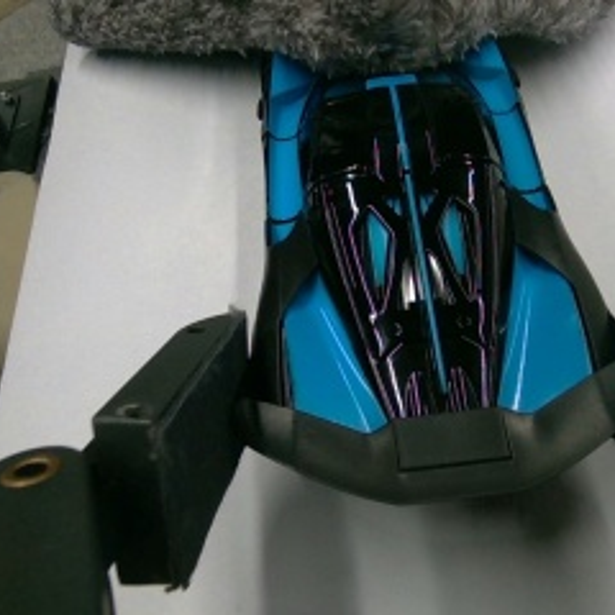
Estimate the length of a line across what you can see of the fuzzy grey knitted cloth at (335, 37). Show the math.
Physical size ≈ 16.8 cm
Opposite edges: (65, 37), (575, 37)
Size in the image = 575 − 65 = 510 px
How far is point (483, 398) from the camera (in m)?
0.08
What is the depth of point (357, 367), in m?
0.08
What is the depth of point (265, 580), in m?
0.10
